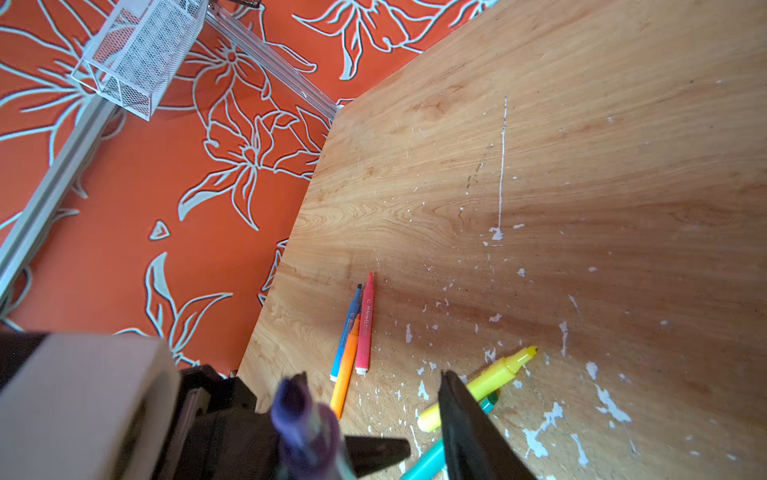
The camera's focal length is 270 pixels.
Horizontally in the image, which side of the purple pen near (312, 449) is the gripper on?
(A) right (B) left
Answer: (A) right
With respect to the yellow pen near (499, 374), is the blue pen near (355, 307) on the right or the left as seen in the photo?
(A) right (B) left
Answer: (B) left
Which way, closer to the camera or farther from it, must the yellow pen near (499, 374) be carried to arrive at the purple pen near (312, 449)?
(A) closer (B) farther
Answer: (A) closer
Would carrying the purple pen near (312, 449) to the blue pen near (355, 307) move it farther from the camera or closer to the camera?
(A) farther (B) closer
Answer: (A) farther
